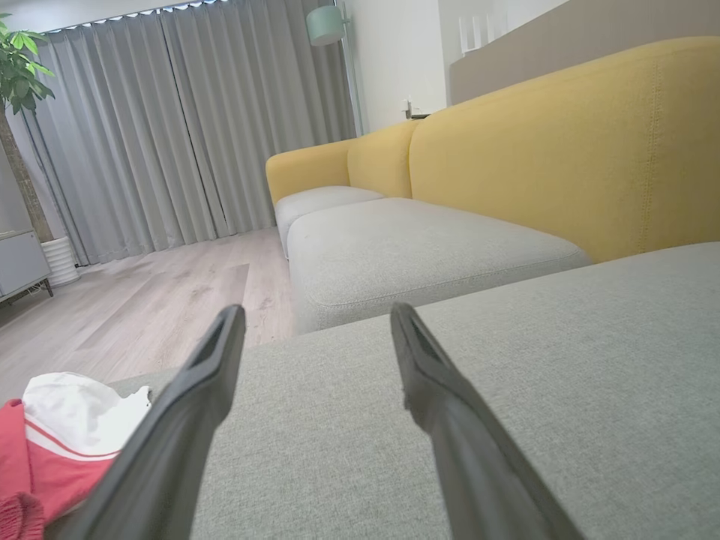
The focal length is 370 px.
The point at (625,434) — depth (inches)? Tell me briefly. The depth of the point at (625,434) is 9.4 in.
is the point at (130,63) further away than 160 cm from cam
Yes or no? Yes
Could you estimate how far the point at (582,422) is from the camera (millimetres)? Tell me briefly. The camera sees the point at (582,422) at a depth of 253 mm.
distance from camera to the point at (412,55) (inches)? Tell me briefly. From where the picture was taken, the point at (412,55) is about 84.1 in away.
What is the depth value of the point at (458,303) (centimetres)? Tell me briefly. The estimated depth of the point at (458,303) from the camera is 47.9 cm.
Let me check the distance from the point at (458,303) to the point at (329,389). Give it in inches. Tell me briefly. Measured in 3D, the distance from the point at (458,303) to the point at (329,389) is 8.9 in.
